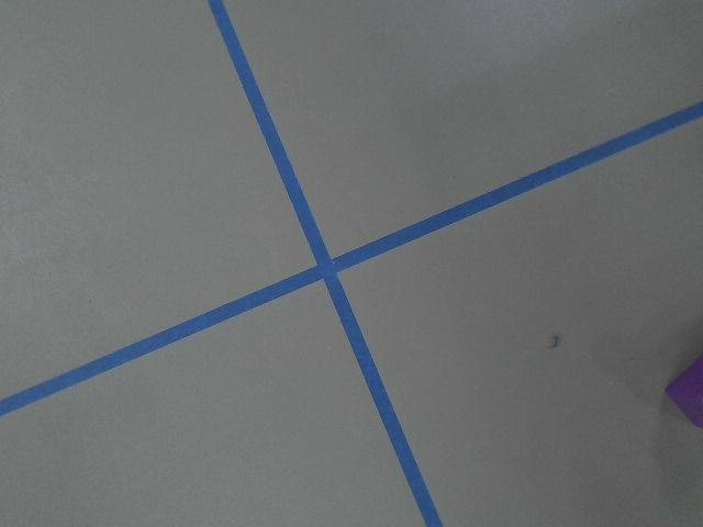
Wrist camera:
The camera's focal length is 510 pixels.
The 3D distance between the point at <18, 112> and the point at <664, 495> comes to 51.6 centimetres.
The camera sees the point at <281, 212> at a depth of 35.5 centimetres.
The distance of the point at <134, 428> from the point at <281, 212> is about 17.7 centimetres.
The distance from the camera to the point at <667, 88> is 35.5 centimetres.
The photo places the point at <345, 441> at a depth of 33.8 centimetres.
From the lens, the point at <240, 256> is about 35.3 centimetres away.
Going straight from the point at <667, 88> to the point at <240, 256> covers 32.0 centimetres.
